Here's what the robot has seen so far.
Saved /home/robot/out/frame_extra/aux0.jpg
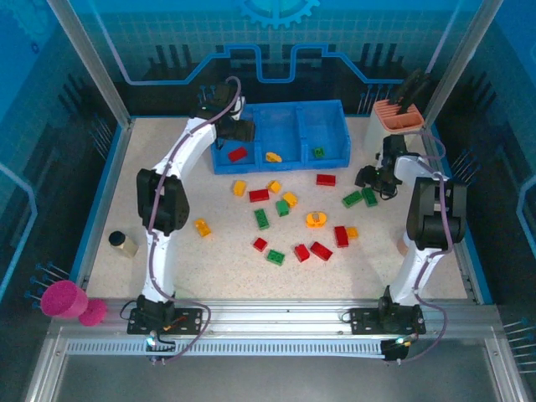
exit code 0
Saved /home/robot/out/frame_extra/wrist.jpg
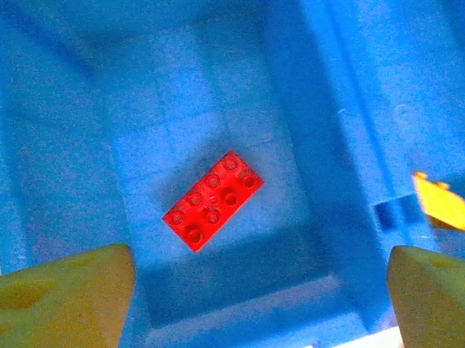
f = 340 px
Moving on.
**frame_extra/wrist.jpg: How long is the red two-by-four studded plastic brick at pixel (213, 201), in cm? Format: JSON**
{"result_cm": 6.3}

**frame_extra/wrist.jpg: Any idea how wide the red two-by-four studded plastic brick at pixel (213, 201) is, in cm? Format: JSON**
{"result_cm": 3.1}

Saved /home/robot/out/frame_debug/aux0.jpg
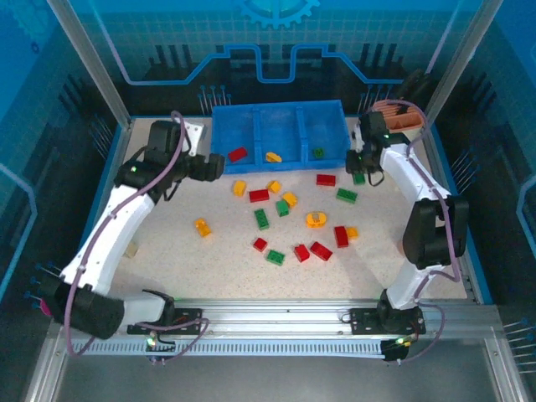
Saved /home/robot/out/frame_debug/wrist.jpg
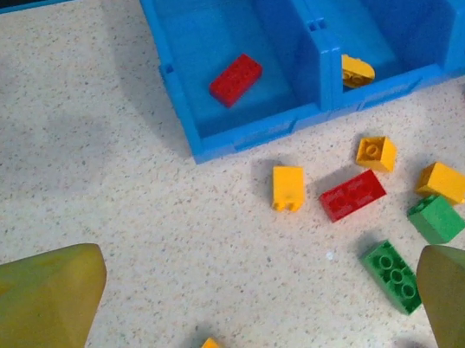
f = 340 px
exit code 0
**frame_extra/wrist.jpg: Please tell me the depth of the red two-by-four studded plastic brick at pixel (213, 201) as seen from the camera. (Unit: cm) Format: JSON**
{"result_cm": 21.8}

